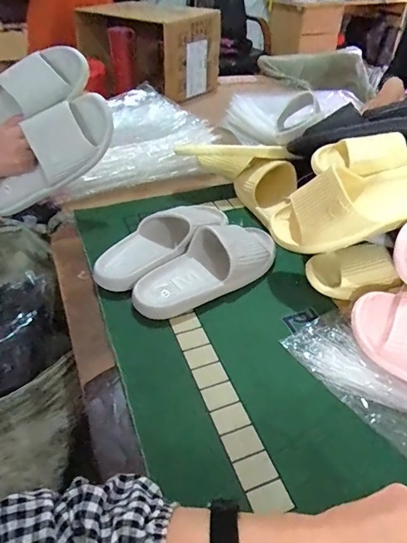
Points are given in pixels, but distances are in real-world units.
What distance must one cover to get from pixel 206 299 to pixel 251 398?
16.4 cm

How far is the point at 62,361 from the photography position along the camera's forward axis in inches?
22.53

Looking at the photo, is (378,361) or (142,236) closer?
(378,361)

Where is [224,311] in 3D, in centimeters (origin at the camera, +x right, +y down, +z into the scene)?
(3.1, 5.8, 58.8)

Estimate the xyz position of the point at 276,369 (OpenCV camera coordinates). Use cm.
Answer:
(9.2, 12.5, 51.8)

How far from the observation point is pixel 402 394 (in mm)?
471

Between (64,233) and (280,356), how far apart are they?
1.521 feet

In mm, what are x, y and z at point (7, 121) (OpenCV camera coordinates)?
(-343, -263, 714)

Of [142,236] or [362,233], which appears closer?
[362,233]

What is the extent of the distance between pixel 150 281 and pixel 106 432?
0.221 meters

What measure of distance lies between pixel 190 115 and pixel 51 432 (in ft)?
2.684

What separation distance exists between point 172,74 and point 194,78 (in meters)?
0.099

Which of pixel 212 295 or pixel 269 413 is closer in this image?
pixel 269 413

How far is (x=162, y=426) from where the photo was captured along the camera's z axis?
17.81 inches

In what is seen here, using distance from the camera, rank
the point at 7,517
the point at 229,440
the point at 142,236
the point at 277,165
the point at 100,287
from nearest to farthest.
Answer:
the point at 7,517
the point at 229,440
the point at 100,287
the point at 142,236
the point at 277,165

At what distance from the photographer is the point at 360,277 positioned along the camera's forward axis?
599 mm

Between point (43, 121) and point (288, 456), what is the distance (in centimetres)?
64.6

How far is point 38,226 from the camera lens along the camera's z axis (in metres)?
0.850

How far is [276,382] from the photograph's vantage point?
50.5cm

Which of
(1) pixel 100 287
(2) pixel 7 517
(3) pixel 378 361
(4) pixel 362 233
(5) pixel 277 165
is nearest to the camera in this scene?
(2) pixel 7 517

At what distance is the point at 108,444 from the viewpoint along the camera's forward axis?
44.5 centimetres

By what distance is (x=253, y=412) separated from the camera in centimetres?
47.1

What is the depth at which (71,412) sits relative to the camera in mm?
563
